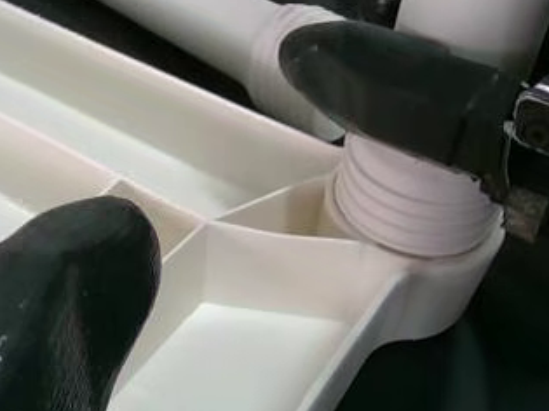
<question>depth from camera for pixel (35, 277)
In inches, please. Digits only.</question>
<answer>2.8</answer>
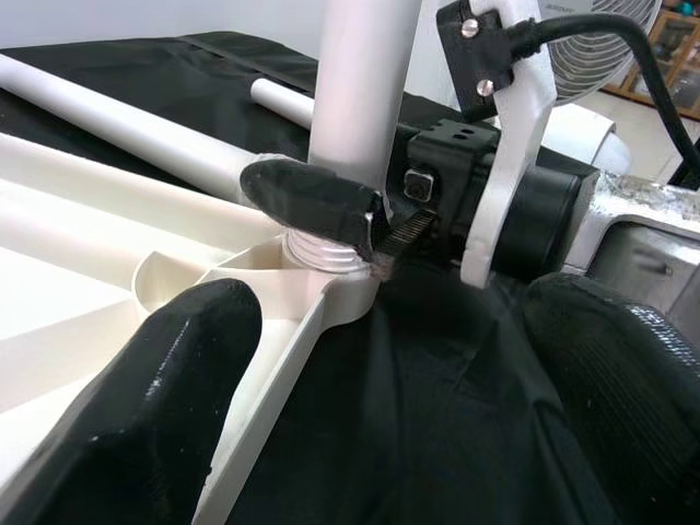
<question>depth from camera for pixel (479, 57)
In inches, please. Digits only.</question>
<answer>5.9</answer>
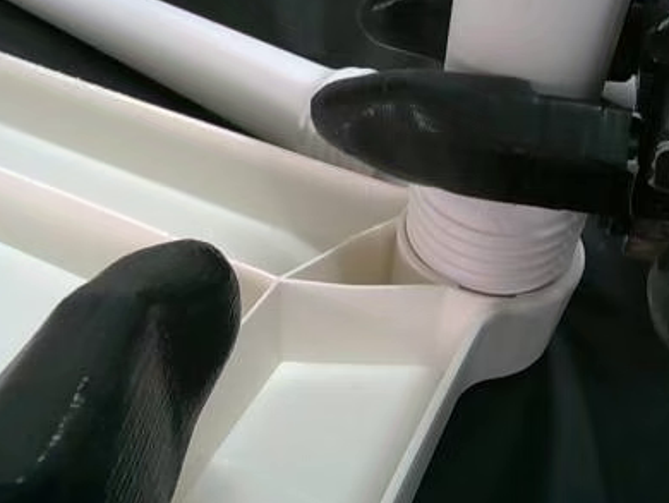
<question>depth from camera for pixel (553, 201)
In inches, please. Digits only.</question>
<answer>5.4</answer>
